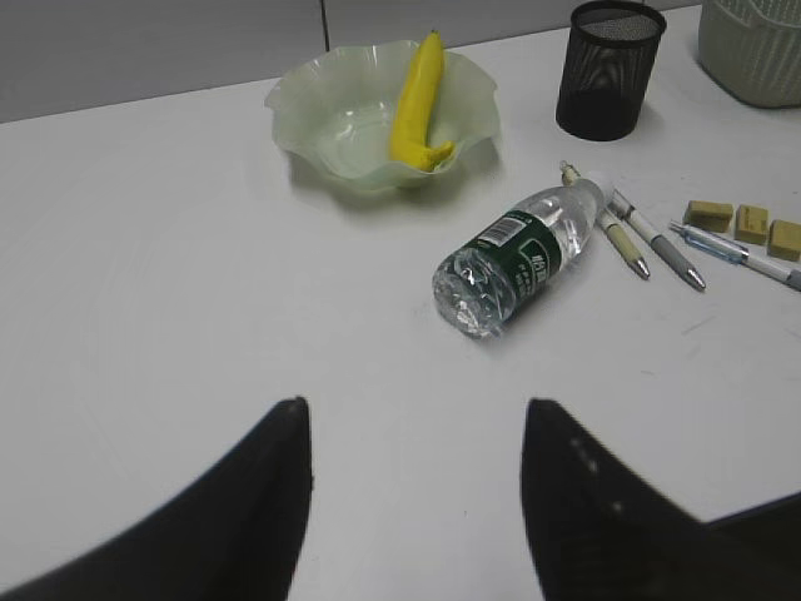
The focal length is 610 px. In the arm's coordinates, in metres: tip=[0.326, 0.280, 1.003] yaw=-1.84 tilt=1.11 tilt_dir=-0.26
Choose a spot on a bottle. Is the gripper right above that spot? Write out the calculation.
Bottle: at (496, 272)
Spot straight below the gripper: below the picture
Gap right in the picture ~ 0.057 m
Gap up in the picture ~ 0.223 m
Picture right, in the arm's axes = (cos(yaw), sin(yaw)) = (cos(-1.84), sin(-1.84)) = (-0.266, -0.964)
Picture up, in the arm's axes = (-sin(yaw), cos(yaw)) = (0.964, -0.266)
Move = gap right * picture right + gap up * picture up = 0.057 * (-0.266, -0.964) + 0.223 * (0.964, -0.266) = (0.200, -0.114) m
Goal = tip + move = (0.326, 0.280) + (0.200, -0.114) = (0.526, 0.166) m
Length of the move = sqrt(0.200**2 + (-0.114)**2) = 0.230 m
Lined up (within 0.02 m)? 0.230 >= 0.02, so no
